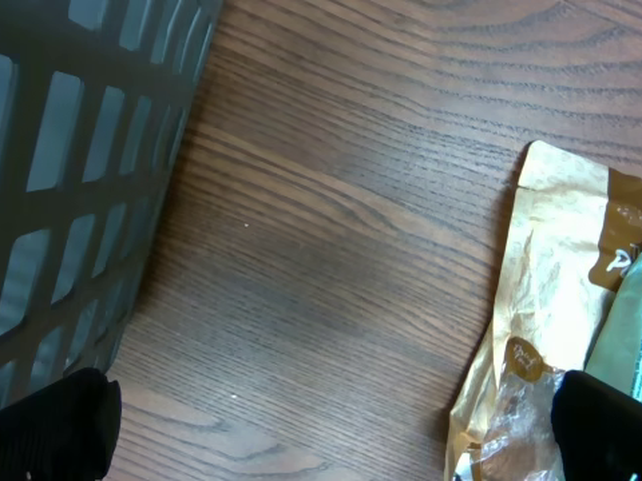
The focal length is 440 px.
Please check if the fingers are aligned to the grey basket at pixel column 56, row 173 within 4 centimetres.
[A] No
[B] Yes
A

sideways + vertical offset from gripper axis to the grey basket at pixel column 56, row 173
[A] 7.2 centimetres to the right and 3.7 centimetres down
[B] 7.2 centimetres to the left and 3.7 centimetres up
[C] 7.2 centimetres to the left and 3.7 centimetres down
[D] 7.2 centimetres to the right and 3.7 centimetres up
B

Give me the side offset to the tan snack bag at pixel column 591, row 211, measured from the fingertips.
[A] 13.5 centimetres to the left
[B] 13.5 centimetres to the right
B

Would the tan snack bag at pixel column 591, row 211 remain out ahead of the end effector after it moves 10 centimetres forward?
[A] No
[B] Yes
B

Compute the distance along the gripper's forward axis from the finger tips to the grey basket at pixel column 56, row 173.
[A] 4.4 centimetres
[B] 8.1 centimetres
A

